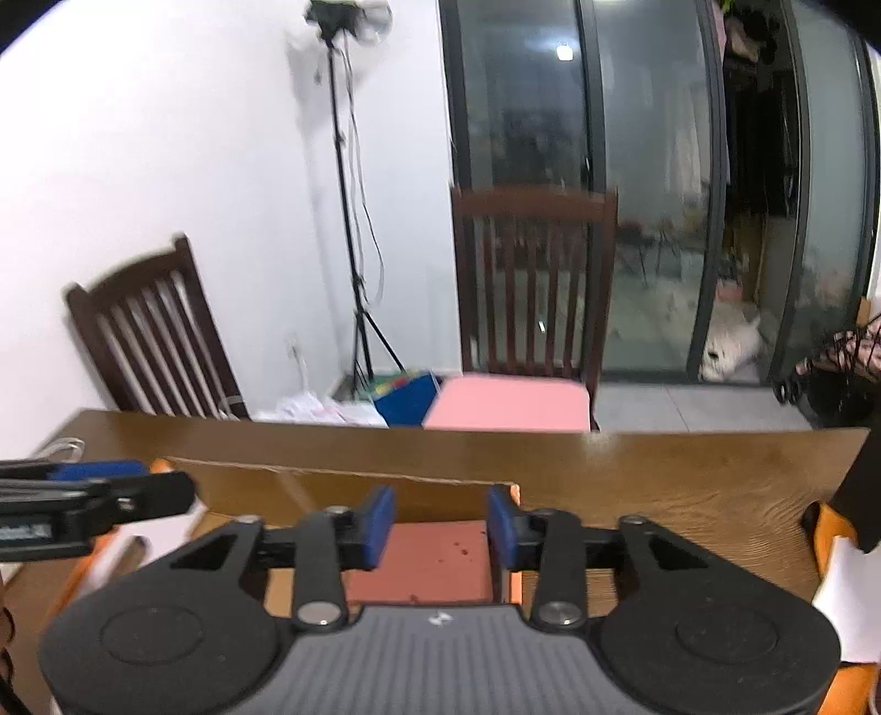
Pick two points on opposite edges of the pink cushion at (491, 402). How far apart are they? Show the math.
Actual size ≈ 37.5 cm
Edges: (434, 401), (589, 406)
Size in pixels = sqrt((589 - 434)^2 + (406 - 401)^2) = 155 px
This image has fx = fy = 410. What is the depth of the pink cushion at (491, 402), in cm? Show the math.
Distance from the camera = focal length * actual size / size in pixels = 410 * 37.5 / 155 = 99.2 cm
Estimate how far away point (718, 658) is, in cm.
3.8
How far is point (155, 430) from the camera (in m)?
0.505
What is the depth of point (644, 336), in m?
1.840
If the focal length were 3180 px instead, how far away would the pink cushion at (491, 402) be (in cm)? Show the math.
Distance from the camera = focal length * actual size / size in pixels = 3180 * 37.5 / 155 = 769.4 cm
